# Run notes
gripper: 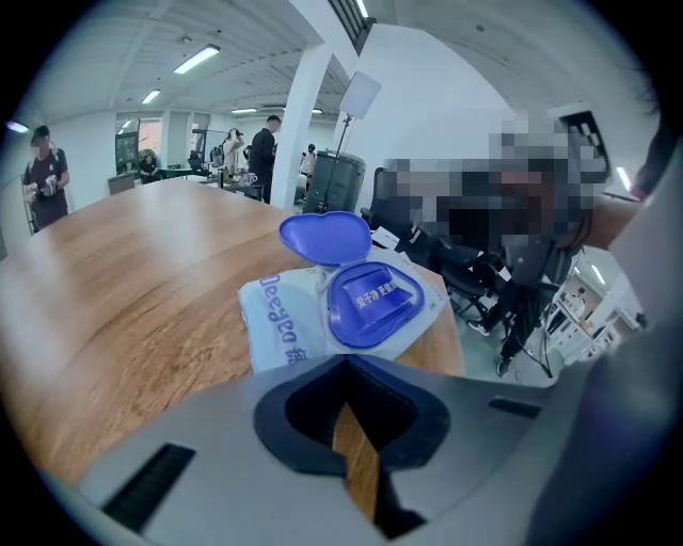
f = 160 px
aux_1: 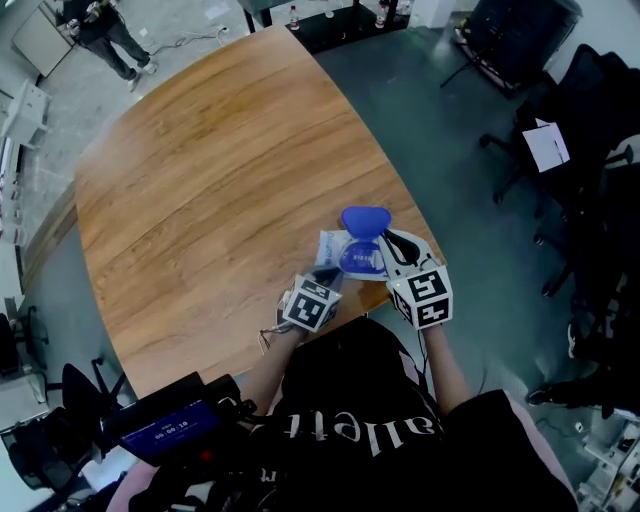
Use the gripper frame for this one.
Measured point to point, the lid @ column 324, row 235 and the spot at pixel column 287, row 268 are 62 millimetres apart.
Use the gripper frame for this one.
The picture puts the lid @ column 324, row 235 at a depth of 188 millimetres.
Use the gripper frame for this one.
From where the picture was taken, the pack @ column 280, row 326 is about 109 millimetres away.
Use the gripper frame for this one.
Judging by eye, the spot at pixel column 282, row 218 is 314 millimetres from the camera.
